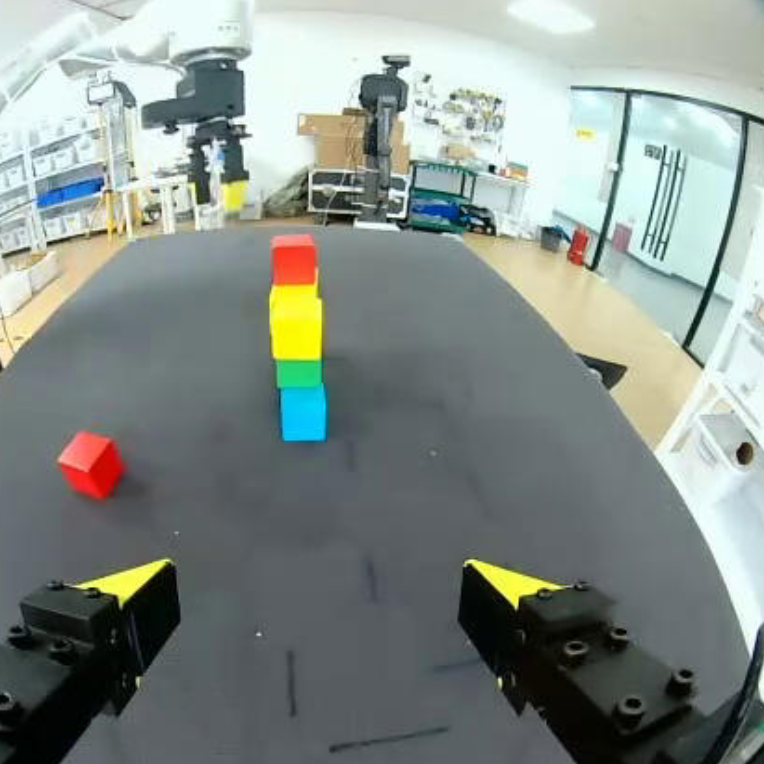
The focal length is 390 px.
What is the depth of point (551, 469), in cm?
26.5
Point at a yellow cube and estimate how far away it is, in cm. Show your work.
Pixel: (294, 316)
Opposite edges: (297, 298), (297, 359)
Apparent size = 359 - 298 = 61 px
True size: about 3.9 cm
Distance = focal length * true size / apparent size = 390 * 3.9 / 61 = 24.9 cm
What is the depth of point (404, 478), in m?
0.255
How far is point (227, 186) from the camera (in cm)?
35.4
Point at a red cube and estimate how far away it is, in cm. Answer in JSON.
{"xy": [92, 465], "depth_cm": 20.9}
